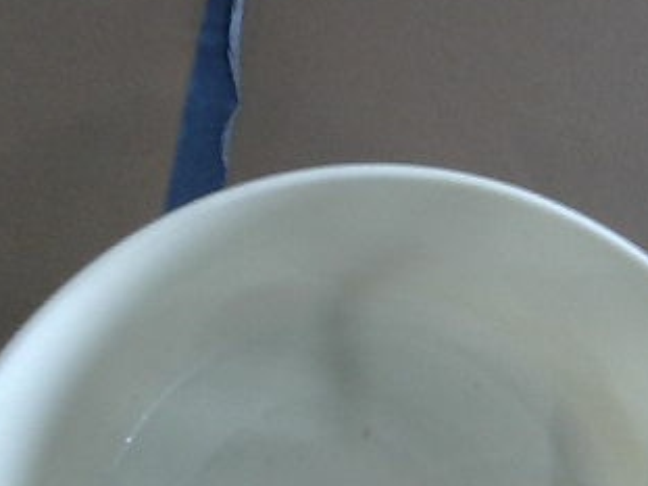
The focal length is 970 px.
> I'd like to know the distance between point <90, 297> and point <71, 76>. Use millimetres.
65 mm
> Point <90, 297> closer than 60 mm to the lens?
No
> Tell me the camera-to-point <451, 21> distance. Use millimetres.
186 mm
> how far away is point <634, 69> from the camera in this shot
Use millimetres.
188 mm
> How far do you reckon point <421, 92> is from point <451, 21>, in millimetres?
16 mm
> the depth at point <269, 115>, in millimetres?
181 mm
